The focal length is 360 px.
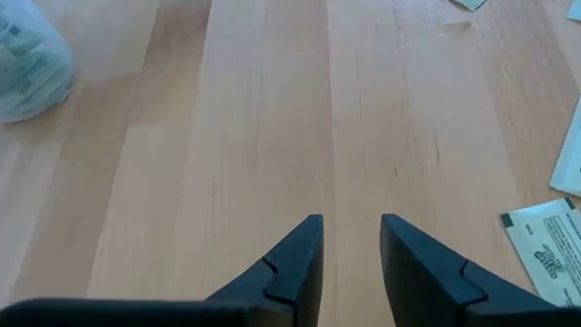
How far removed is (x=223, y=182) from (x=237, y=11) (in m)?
0.146

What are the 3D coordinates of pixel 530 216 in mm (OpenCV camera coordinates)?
(118, 26, 167)

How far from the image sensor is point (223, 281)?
0.608 feet

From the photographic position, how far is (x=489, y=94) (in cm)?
20.2

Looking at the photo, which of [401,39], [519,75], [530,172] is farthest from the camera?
[401,39]

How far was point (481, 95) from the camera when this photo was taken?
20.3 cm

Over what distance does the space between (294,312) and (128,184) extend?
19.6cm

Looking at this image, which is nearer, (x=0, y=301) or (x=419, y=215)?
(x=419, y=215)

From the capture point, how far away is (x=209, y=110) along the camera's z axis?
241 mm

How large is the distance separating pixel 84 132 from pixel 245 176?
0.129 meters

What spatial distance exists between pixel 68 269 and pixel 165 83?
0.444 feet

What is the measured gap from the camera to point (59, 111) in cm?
27.0

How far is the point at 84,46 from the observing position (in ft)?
0.984

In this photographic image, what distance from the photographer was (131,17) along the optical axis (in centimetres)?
30.5

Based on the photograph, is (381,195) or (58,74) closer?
(381,195)

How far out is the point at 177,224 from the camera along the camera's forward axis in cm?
20.6

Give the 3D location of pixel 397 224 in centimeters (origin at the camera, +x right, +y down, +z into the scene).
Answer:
(2.9, 1.6, 9.5)

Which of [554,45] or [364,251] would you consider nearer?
[364,251]

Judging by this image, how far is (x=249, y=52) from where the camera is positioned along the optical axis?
258mm

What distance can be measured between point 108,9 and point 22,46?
0.096m

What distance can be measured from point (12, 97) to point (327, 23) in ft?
0.734

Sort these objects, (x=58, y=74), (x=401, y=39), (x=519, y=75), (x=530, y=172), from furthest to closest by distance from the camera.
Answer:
(x=58, y=74) → (x=401, y=39) → (x=519, y=75) → (x=530, y=172)

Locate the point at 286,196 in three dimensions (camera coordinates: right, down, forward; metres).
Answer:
(-0.002, 0.019, 0.200)
